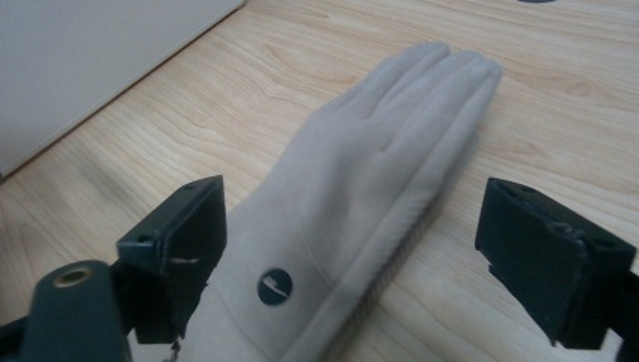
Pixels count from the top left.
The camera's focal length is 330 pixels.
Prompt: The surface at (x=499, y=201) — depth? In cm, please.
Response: 8.7 cm

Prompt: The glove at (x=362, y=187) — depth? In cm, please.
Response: 16.4 cm

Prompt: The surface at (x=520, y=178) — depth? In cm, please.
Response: 17.6 cm

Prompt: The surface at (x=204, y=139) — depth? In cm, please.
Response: 23.6 cm

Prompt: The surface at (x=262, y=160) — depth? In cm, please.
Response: 21.6 cm

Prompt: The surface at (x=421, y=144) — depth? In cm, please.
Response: 16.5 cm

